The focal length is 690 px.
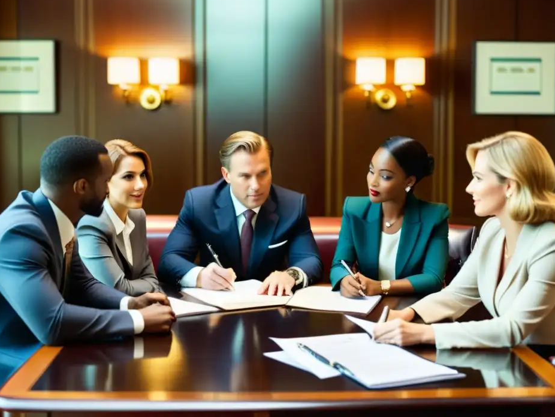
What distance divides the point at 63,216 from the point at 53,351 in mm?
450

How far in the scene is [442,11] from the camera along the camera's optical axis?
5988 millimetres

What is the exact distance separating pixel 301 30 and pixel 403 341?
4.54 meters

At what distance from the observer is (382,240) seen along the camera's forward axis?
123 inches

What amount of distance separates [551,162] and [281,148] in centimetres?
401

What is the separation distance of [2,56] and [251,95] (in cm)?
217

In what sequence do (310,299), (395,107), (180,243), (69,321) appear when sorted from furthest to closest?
(395,107)
(180,243)
(310,299)
(69,321)

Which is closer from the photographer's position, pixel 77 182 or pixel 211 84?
pixel 77 182

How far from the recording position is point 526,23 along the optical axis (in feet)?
19.6

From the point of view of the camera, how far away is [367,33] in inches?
236

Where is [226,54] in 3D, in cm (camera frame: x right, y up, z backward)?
(-45, 135, -604)

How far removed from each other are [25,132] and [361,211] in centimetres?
396

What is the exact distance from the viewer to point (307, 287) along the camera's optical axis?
2961 millimetres

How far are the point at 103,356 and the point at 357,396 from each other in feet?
2.32

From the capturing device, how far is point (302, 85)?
607cm

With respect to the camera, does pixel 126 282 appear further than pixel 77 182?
Yes

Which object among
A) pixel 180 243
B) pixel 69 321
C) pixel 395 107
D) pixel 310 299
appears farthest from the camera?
pixel 395 107

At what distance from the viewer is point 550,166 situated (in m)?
2.16

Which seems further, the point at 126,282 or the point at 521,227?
the point at 126,282

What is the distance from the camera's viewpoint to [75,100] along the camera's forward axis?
6.05 metres

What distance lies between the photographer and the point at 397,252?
9.97 feet

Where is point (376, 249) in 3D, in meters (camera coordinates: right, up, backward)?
(0.44, -0.18, -3.09)

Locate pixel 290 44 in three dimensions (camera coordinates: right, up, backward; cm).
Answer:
(11, 143, -604)
